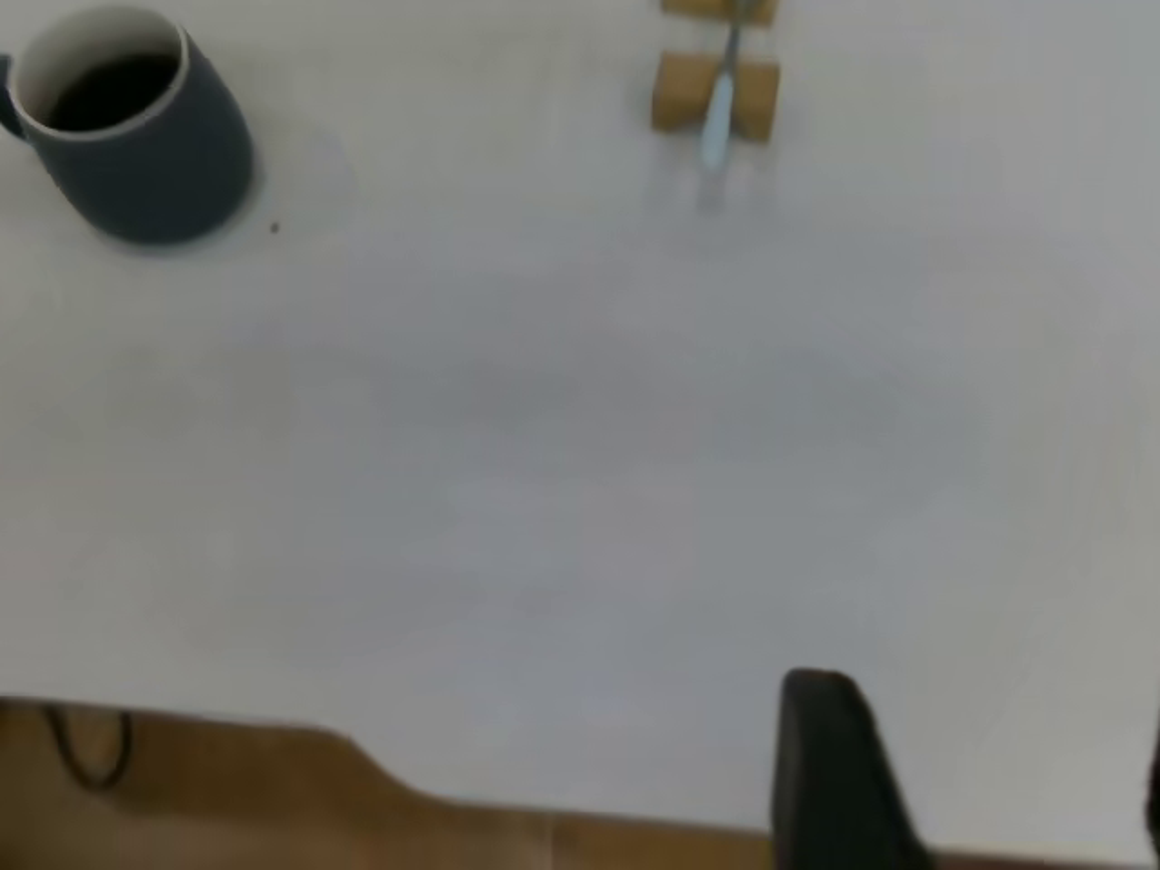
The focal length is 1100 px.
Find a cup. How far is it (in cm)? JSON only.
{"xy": [154, 154], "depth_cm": 49.2}
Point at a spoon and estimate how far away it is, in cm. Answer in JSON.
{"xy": [718, 115], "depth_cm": 54.1}
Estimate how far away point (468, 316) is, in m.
0.532
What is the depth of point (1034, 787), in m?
0.448
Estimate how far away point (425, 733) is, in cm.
46.2
